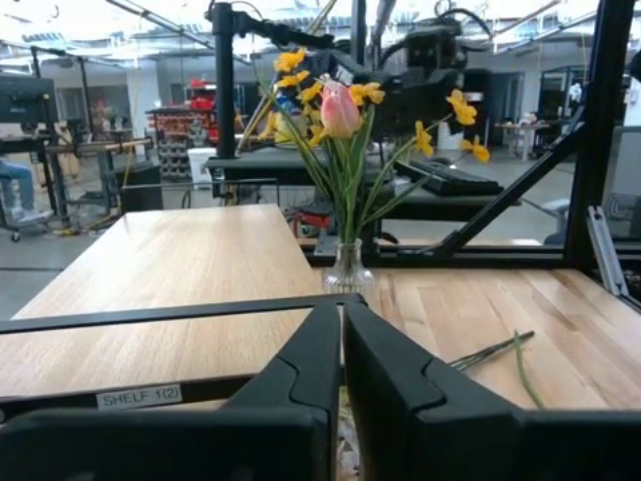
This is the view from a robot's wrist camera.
Q: How much depth separates the surface at (x=146, y=400) from the shelf at (x=166, y=294)? Tell me briefly.
A: That's about 9.2 cm.
Q: what depth is the surface at (x=301, y=345) at
Tell me briefly.
A: About 7.9 cm.
Q: Measure the straight-line distance from the surface at (x=64, y=398) to the shelf at (x=166, y=294). Tell me briefly.
A: I get 10.5 cm.
Q: Range to the surface at (x=410, y=254)? Tell me briefly.
A: I'd say 77.2 cm.
Q: the camera and the surface at (x=64, y=398) more than 9 cm apart?
A: Yes.
Q: the surface at (x=70, y=342) further from lens than the surface at (x=326, y=269)
A: No.
